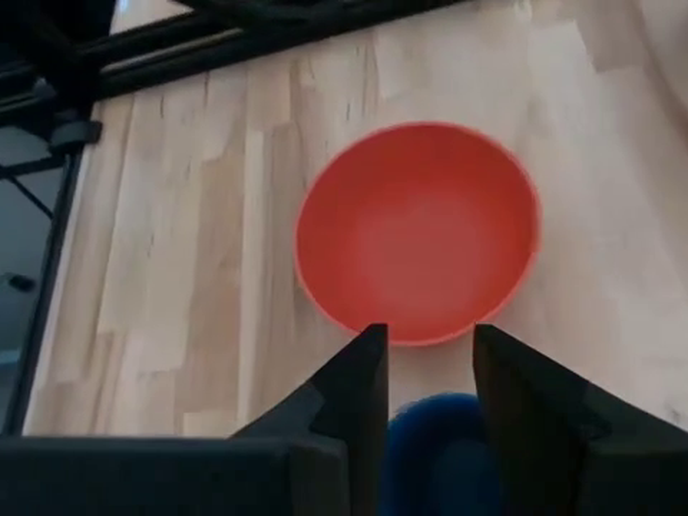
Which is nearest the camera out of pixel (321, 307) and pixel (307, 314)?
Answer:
pixel (321, 307)
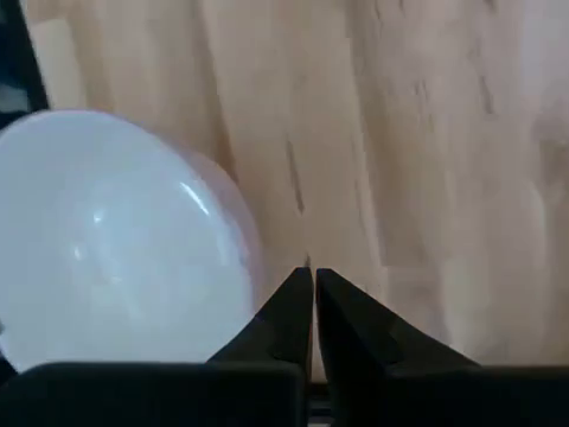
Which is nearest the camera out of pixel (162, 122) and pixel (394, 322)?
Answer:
pixel (394, 322)
